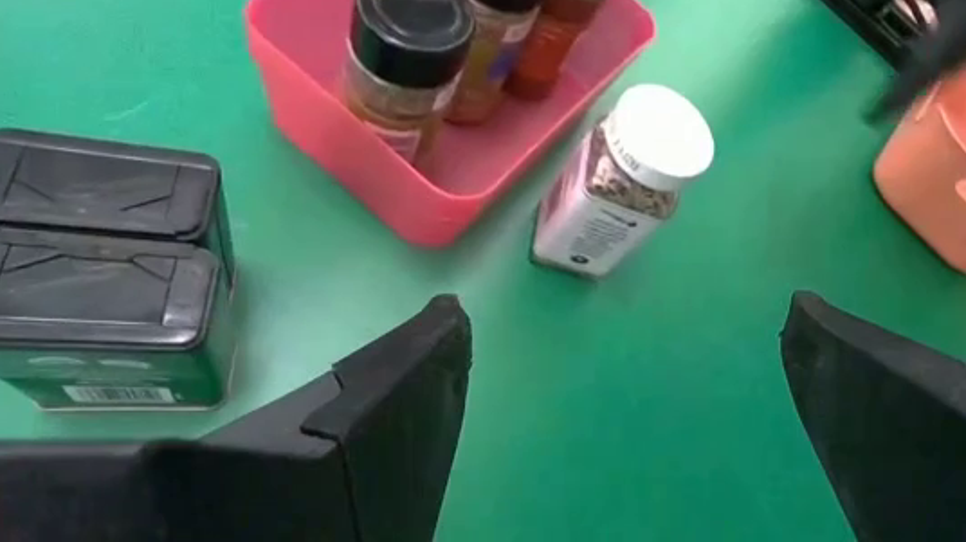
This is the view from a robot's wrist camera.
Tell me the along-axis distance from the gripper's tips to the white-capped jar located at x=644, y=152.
About 12.7 centimeters along the axis.
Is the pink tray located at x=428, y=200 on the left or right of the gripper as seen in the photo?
Should be left.
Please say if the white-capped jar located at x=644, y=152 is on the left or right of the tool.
Right, as far as I can tell.
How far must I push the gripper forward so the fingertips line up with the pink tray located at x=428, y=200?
The pink tray located at x=428, y=200: 13.2 centimeters.
